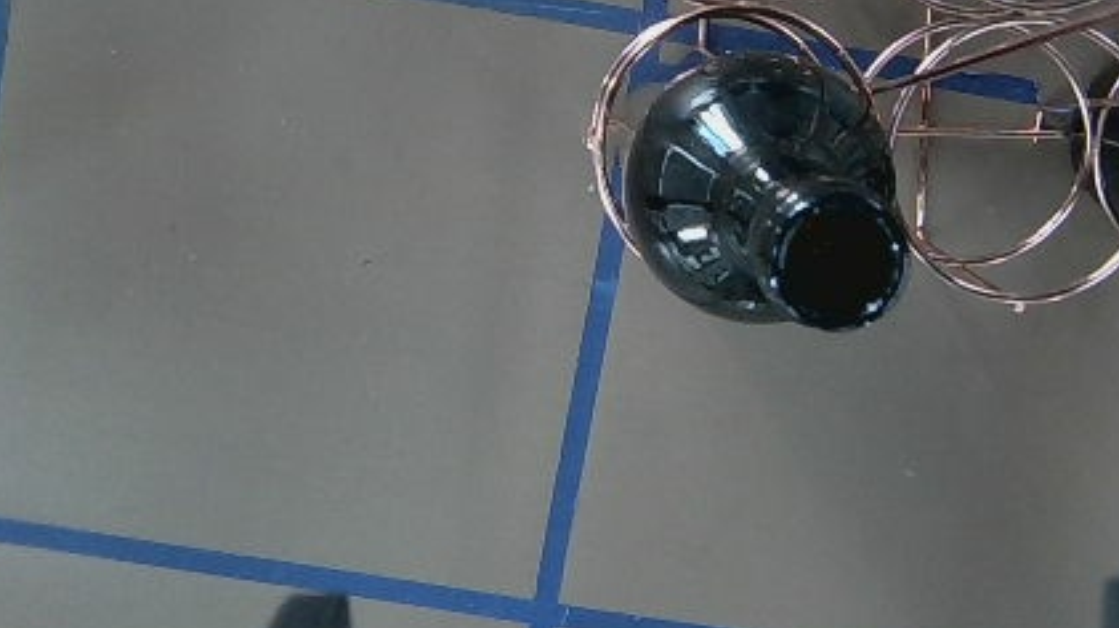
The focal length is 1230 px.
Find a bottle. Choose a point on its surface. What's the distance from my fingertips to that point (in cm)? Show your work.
Where the fingertips would meet: pixel (721, 611), depth ~ 16.0 cm
Bottle: pixel (801, 251), depth ~ 22.3 cm
Forward = object depth - fingertip depth = 22.3 - 16.0 = 6.3 cm
Right of the fingertips ~ 1.9 cm
Down from the fingertips ~ -4.1 cm
Distance = sqrt(forward**2 + right**2 + down**2) = sqrt(6.3**2 + 1.9**2 + (-4.1)**2) = 7.8 cm
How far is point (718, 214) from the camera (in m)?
0.29
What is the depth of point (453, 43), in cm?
46.7
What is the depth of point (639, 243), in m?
0.32
